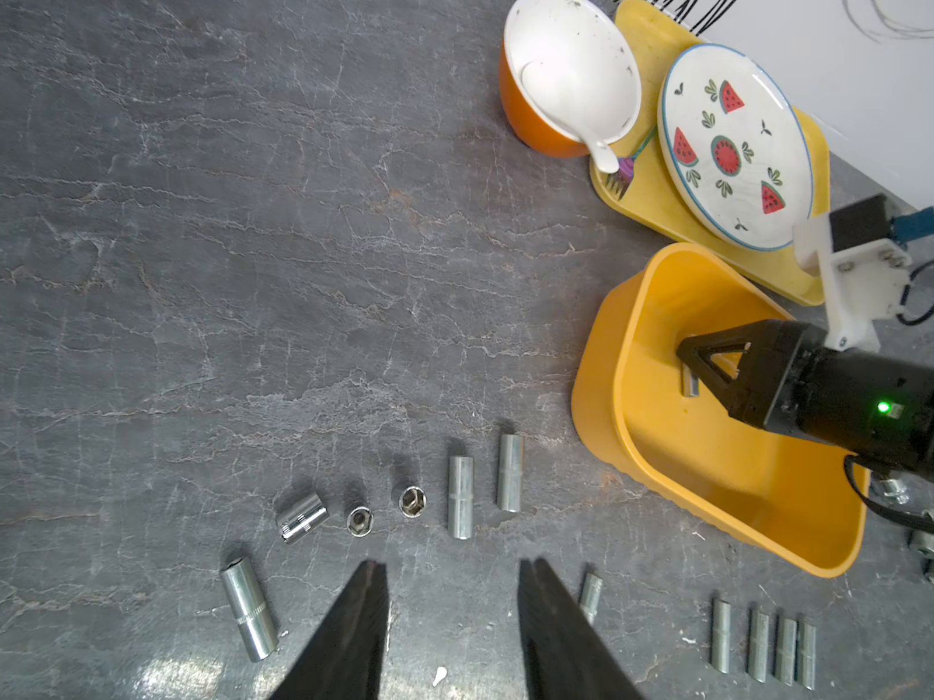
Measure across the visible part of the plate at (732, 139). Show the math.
Real span ≈ 20.6 cm
Edges: (691, 47), (777, 249)
Apparent span = √((777 − 691)² + (249 − 47)²) = 220 px
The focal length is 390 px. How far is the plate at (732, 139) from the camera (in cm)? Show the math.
Distance from the camera = focal length × real span ÷ apparent span = 390 × 20.6 ÷ 220 = 36.5 cm
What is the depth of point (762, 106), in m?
0.42
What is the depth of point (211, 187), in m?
0.24
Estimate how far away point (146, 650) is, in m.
0.20
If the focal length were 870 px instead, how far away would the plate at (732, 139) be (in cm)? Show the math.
Distance from the camera = focal length × real span ÷ apparent span = 870 × 20.6 ÷ 220 = 81.5 cm
